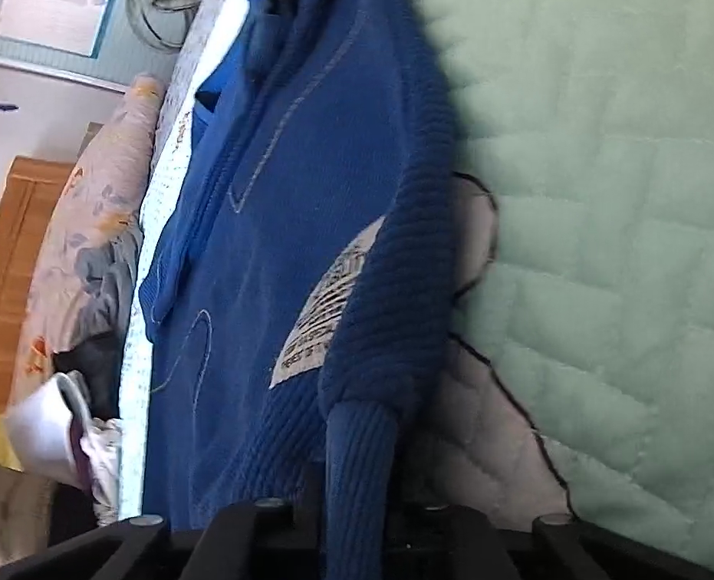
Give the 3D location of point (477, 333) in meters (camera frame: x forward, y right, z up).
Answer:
(0.134, 0.029, -0.010)

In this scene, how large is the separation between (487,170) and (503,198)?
0.012 m

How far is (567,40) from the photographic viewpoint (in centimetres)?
12.5

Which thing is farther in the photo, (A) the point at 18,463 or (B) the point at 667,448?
(A) the point at 18,463

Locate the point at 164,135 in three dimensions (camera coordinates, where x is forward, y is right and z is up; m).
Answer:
(1.360, -0.482, 0.397)

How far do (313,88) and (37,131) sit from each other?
2535 millimetres

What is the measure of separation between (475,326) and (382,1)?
0.488 feet

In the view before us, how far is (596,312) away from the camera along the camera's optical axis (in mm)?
104

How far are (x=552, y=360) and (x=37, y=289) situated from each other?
5.052 feet

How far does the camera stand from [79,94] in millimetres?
2526

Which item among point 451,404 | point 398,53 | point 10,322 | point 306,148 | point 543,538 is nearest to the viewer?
point 543,538

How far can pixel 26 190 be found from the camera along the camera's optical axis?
1872mm

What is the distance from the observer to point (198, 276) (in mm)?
431

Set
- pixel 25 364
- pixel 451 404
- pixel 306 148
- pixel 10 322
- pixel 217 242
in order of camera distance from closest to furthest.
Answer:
pixel 451 404 → pixel 306 148 → pixel 217 242 → pixel 25 364 → pixel 10 322

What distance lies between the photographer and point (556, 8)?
0.427 ft

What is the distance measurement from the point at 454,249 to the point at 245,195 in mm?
211

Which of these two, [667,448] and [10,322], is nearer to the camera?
[667,448]

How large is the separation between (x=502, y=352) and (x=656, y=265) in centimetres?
4.3

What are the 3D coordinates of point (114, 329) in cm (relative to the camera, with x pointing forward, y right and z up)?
(98.1, -44.1, -6.6)

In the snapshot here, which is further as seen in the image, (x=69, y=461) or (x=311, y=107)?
(x=69, y=461)

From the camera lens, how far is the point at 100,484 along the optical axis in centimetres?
81.7

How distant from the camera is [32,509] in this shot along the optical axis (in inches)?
29.73

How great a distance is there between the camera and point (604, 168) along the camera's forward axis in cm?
10.9
